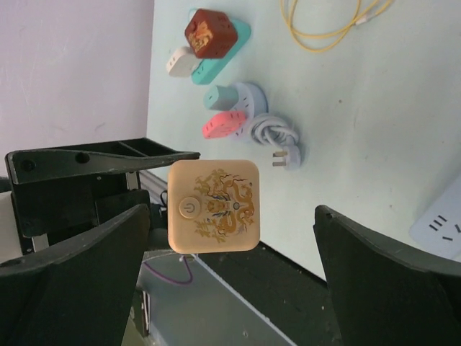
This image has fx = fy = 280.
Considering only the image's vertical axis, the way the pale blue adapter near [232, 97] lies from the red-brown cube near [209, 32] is down.
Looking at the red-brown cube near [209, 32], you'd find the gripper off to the right in this shot.
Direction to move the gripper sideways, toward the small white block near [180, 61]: left.
